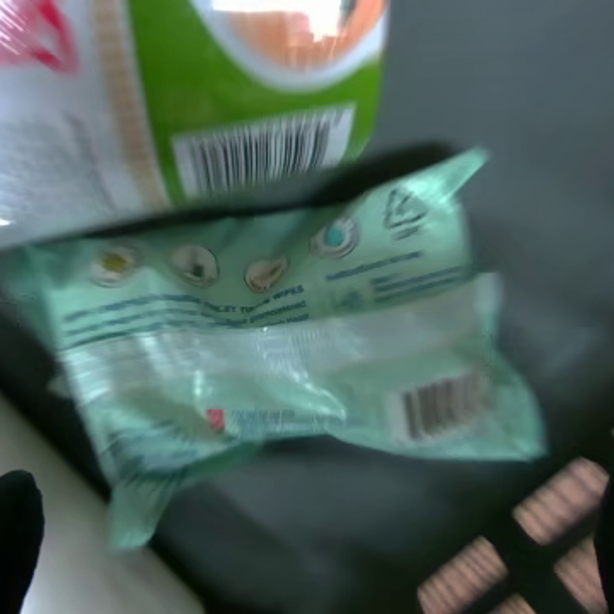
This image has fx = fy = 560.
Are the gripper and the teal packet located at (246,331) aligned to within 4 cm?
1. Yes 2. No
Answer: 1. Yes
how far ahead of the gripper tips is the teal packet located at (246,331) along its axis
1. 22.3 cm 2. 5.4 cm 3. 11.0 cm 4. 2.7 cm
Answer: 2. 5.4 cm
